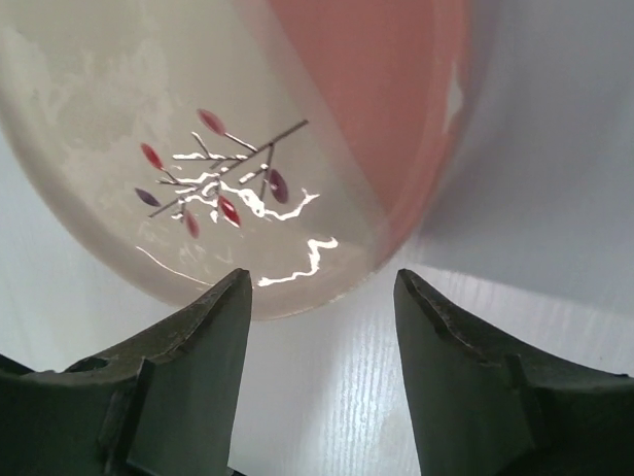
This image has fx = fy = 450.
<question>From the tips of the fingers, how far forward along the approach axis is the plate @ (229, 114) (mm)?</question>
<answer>approximately 55 mm</answer>
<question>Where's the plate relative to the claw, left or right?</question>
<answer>left</answer>
